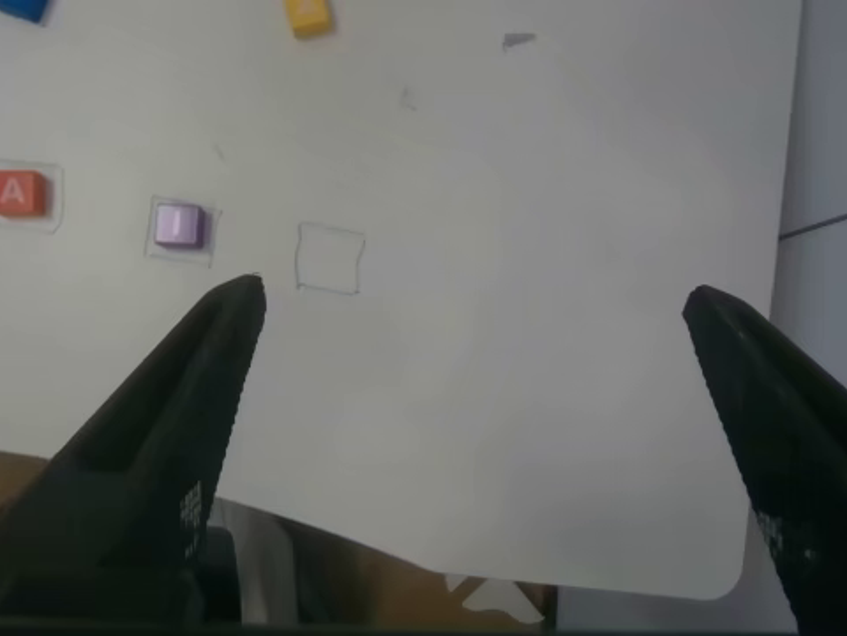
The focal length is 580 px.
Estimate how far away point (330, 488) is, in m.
0.428
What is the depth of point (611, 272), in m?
0.460
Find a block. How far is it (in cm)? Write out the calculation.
Location: (16, 188)
Edges: (17, 170), (17, 216)
Apparent size = 216 - 170 = 46 px
True size ≈ 3.2 cm
Depth = focal length · true size / apparent size = 580 · 3.2 / 46 = 40.3 cm
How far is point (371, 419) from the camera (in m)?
0.434
